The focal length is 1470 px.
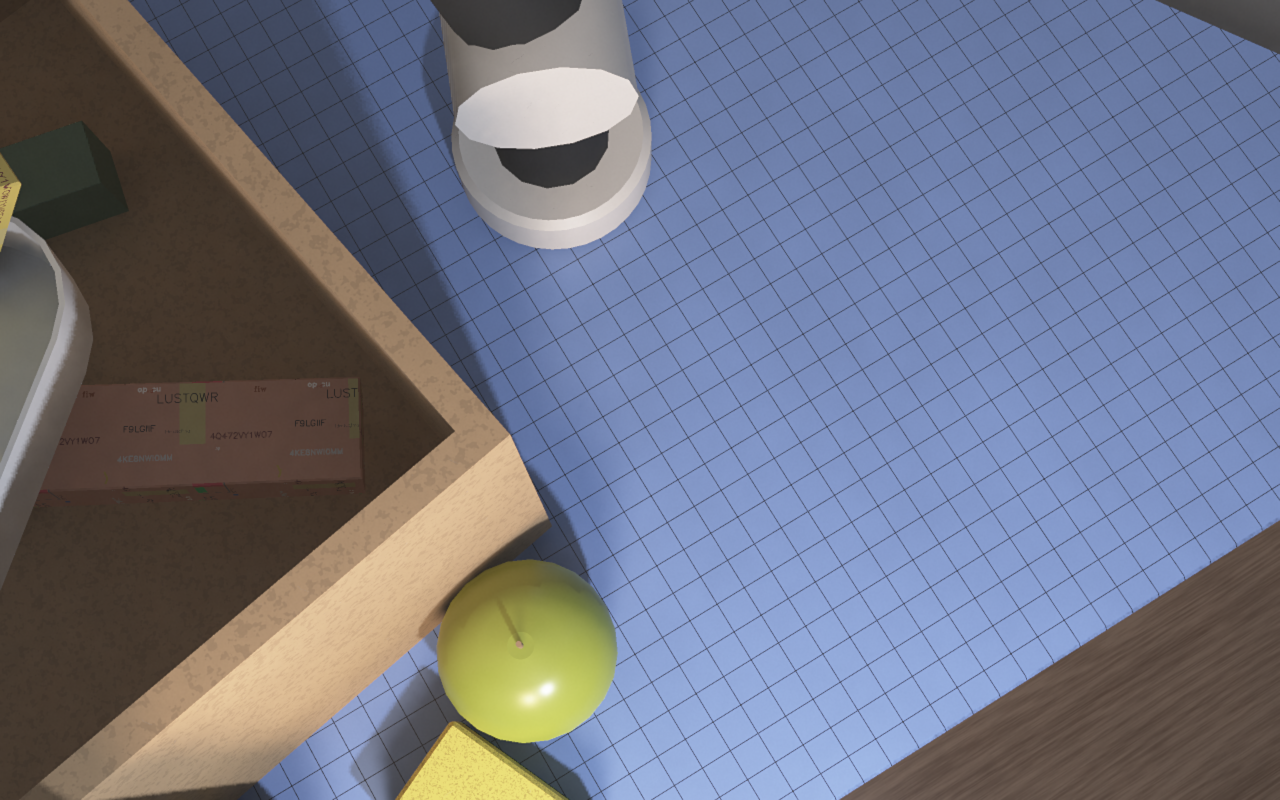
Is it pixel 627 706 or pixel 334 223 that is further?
pixel 334 223

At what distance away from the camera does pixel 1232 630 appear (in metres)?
1.32

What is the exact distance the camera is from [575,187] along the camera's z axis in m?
0.70

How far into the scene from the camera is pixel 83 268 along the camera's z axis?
0.73 metres

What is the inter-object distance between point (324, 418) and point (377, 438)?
0.304 feet

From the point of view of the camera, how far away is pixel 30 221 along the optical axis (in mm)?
707

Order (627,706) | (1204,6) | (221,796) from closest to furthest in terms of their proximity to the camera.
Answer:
(1204,6) → (221,796) → (627,706)

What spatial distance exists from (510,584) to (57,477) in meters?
0.19

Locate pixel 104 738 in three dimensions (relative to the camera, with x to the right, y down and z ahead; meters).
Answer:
(-0.170, 0.107, 0.465)

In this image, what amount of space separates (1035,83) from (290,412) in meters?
0.41

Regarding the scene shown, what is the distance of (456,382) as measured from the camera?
49.1cm

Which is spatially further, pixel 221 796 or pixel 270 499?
pixel 270 499

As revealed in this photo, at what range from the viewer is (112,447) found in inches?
23.65

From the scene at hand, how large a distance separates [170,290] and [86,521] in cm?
11.9

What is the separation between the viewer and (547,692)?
616 mm

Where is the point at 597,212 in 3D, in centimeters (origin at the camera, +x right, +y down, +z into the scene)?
(-2.0, -9.0, 70.1)

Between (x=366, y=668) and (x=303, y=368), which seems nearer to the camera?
(x=366, y=668)

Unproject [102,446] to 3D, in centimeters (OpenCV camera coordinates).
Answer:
(-22.0, 1.9, 60.0)

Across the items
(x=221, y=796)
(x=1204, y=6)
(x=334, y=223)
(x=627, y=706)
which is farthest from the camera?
(x=334, y=223)

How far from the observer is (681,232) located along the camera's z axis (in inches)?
28.88

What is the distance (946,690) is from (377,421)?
299mm

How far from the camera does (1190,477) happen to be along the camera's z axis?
70.5 centimetres

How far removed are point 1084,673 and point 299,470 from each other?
36.07 inches
